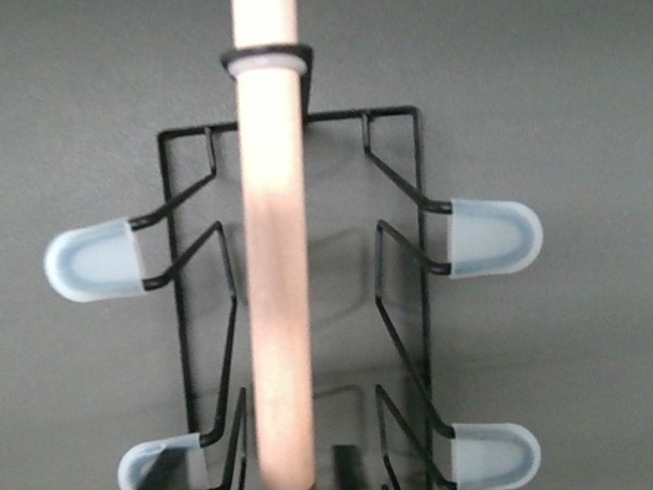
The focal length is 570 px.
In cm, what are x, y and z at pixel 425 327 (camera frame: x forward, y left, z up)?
(30.2, -5.2, -4.4)

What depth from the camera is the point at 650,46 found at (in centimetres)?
29.5

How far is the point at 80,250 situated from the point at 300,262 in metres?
0.057

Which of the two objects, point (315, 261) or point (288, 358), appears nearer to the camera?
point (288, 358)

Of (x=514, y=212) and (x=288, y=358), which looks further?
(x=514, y=212)

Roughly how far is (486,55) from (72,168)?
8.47 inches

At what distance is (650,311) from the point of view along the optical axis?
1.007 ft

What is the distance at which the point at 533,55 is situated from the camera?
293 millimetres

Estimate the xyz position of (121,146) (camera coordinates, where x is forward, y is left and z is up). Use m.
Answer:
(0.288, 0.104, 0.050)

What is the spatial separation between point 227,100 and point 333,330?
0.424 ft

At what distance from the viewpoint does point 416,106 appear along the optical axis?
0.292 meters

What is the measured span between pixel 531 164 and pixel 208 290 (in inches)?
7.01

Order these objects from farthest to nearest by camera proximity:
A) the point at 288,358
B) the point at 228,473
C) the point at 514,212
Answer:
the point at 228,473 → the point at 514,212 → the point at 288,358

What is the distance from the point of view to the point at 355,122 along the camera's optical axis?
29.2 cm

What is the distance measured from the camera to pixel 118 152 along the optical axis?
288mm

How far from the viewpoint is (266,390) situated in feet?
0.403

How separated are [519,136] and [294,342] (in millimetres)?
216

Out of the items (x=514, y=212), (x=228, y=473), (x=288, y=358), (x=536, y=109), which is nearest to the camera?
(x=288, y=358)

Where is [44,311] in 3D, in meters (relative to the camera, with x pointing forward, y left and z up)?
(0.294, 0.150, -0.035)

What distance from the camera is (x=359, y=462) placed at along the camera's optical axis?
0.478 ft

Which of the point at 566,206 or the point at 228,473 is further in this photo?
the point at 566,206

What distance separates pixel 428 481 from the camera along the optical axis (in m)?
0.309

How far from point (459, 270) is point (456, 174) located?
0.144 metres
